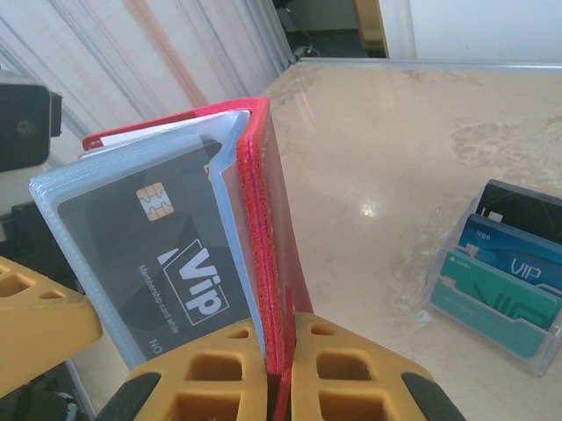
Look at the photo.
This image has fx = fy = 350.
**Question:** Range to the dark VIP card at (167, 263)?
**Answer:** 12cm

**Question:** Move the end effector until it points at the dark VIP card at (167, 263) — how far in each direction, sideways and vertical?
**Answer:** left 4cm and up 0cm

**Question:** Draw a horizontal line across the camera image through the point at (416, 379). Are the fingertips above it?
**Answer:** yes

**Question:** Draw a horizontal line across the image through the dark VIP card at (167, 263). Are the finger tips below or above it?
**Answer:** below

